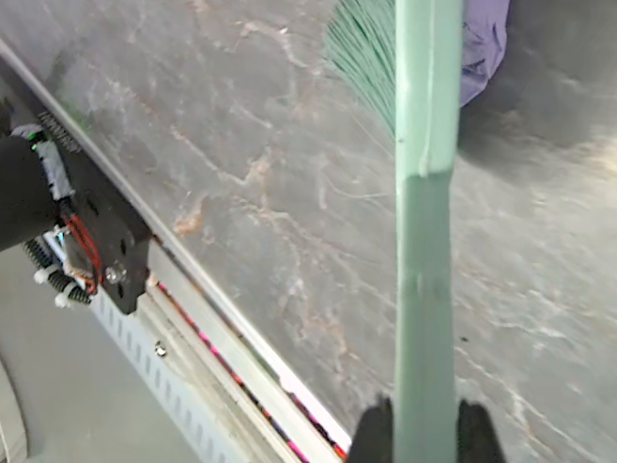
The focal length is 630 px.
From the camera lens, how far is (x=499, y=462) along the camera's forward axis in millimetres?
85

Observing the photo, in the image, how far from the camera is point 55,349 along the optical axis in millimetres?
591

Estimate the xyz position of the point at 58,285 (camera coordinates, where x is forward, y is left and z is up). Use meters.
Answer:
(0.525, 0.177, -0.031)

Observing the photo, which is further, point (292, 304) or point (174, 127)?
point (174, 127)

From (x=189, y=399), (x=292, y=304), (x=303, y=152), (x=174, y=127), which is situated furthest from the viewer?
(x=189, y=399)

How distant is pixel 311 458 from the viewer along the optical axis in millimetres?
345

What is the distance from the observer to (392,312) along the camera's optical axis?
251mm

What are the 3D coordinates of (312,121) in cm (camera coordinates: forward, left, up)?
(24.4, -0.3, 4.0)

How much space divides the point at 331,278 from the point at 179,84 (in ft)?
0.38

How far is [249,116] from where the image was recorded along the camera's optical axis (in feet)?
0.91

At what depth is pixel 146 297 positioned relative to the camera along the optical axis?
423 mm

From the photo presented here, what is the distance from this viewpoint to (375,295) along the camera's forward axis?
255 millimetres

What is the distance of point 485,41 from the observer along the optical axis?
6.69 inches

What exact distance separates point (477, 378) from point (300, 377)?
109mm

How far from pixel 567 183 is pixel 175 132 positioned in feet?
0.69

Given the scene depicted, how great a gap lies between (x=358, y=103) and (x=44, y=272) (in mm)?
372

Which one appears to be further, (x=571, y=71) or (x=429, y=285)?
(x=571, y=71)

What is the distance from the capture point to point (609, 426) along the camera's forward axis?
0.19 m

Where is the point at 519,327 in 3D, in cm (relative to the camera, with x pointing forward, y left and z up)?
(20.5, -6.9, -2.8)

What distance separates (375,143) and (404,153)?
120mm

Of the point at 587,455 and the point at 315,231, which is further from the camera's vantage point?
the point at 315,231

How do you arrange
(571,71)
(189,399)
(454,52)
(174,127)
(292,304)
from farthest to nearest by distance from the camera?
(189,399), (174,127), (292,304), (571,71), (454,52)

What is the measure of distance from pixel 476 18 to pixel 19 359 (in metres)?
0.62
